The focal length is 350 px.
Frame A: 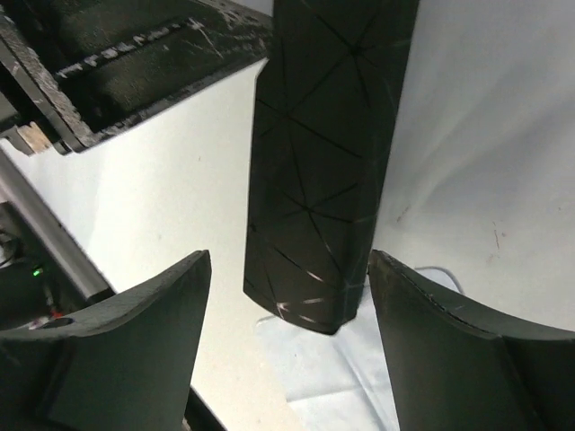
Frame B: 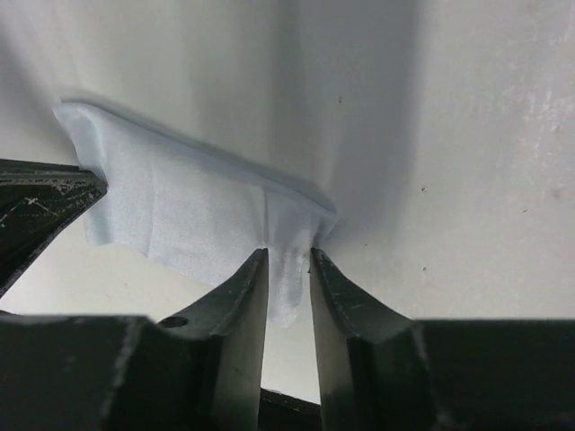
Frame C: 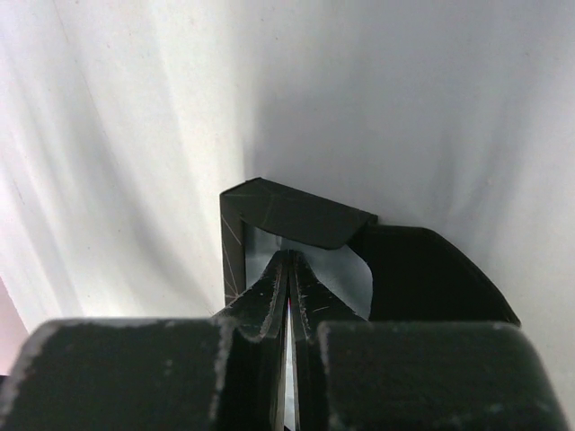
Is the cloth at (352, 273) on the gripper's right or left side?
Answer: I'd say right.
